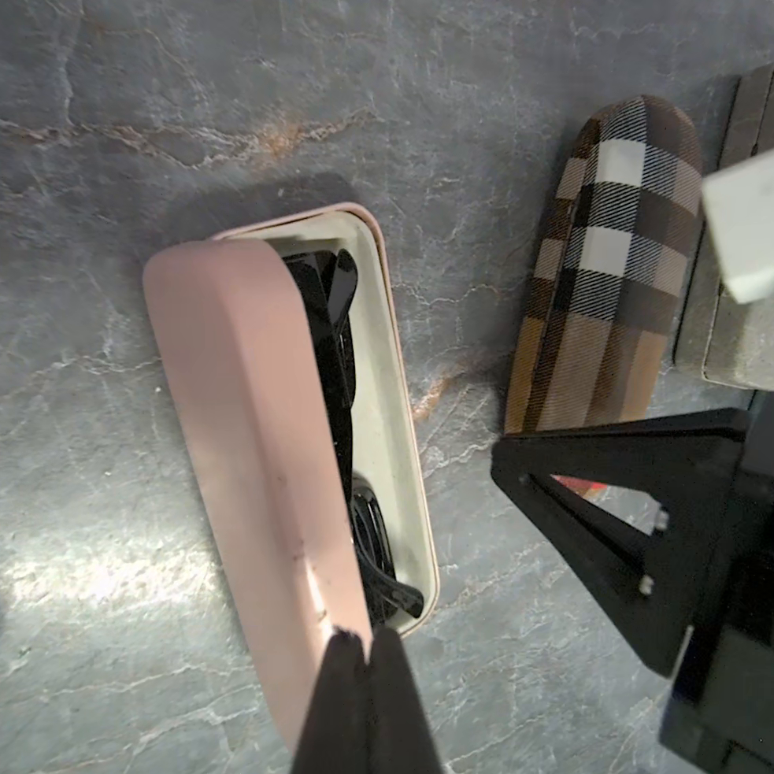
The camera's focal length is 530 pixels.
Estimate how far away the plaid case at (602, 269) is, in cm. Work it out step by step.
Physical size: about 6.3 cm
Edge pixels: (537, 255), (683, 287)
Size in the image = sqrt((683 - 537)^2 + (287 - 255)^2) = 149 px
Distance = focal length * physical size / size in the image = 530 * 6.3 / 149 = 22.4 cm
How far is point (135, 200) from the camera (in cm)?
15.9
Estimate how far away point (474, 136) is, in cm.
21.4
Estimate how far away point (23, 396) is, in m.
0.154
